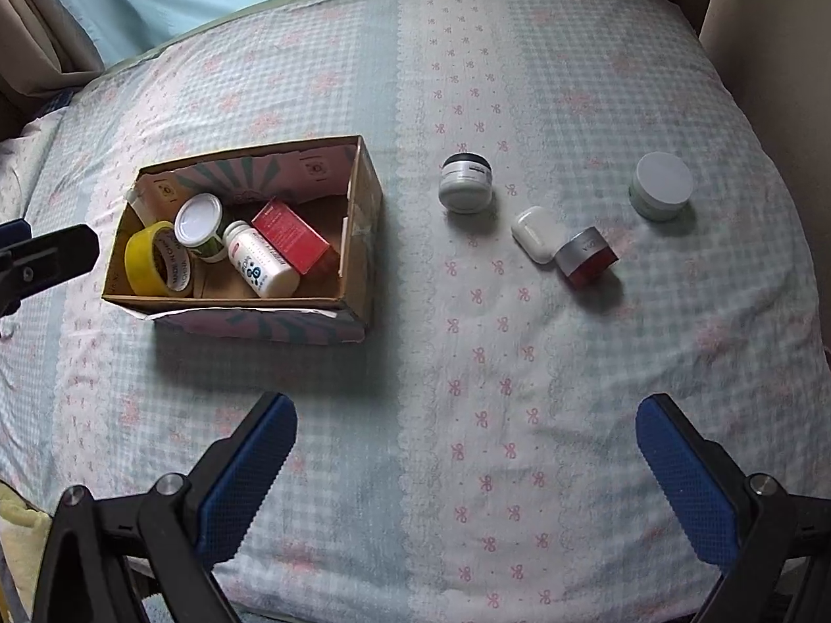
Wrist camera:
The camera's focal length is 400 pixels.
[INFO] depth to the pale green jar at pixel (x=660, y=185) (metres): 0.383
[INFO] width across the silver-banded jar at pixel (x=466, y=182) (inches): 2.1
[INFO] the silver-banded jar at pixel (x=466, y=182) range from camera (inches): 15.3
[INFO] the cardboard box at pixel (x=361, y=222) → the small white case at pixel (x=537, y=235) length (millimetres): 173
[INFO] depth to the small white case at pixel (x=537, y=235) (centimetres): 40.1
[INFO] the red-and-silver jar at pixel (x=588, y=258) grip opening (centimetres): 5.3
